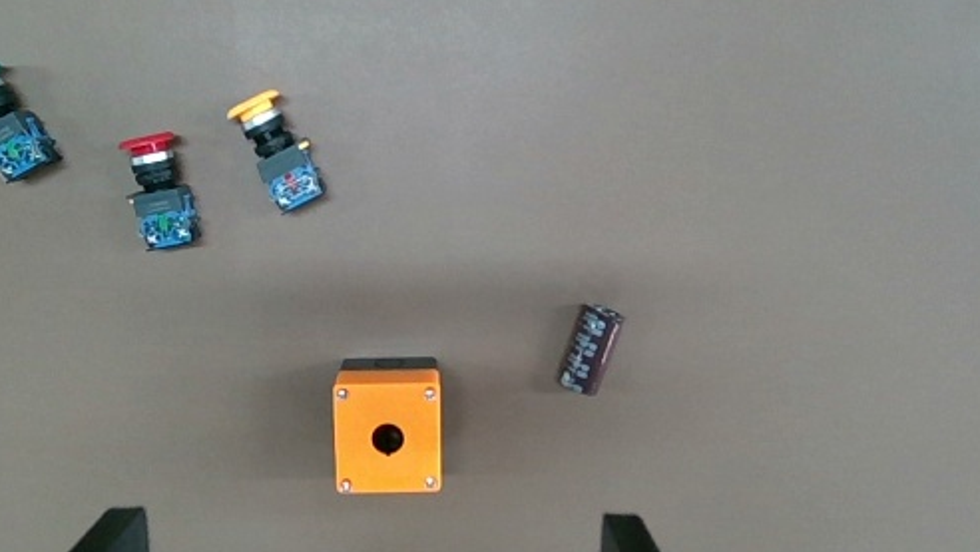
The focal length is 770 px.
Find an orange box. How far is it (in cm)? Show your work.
Location: (385, 399)
Edges: (387, 359), (387, 491)
Size in the image = 491 - 359 = 132 px
Actual size ≈ 9.1 cm
Depth = focal length × actual size / size in the image = 770 × 9.1 / 132 = 53.1 cm
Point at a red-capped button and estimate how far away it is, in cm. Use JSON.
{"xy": [160, 140], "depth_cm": 52.3}
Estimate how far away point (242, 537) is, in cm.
59.7
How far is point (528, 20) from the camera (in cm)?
54.1
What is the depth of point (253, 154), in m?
0.551
